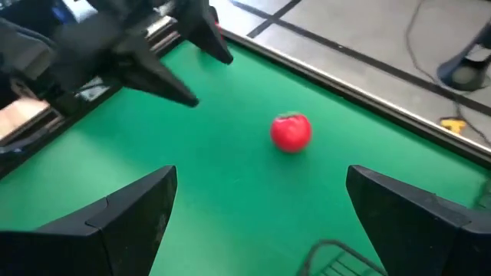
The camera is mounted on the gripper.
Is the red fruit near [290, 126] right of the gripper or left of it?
Right
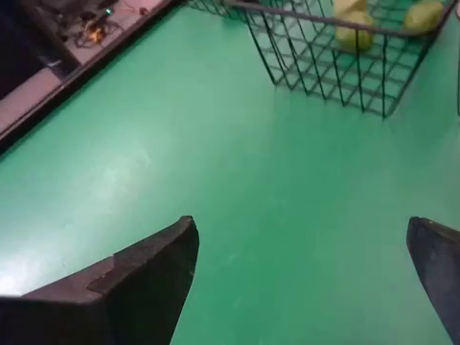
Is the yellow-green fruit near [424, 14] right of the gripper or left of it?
Right
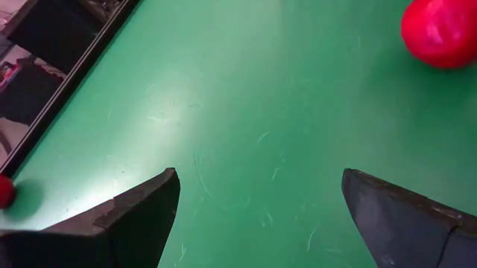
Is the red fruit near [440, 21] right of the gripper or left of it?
Right
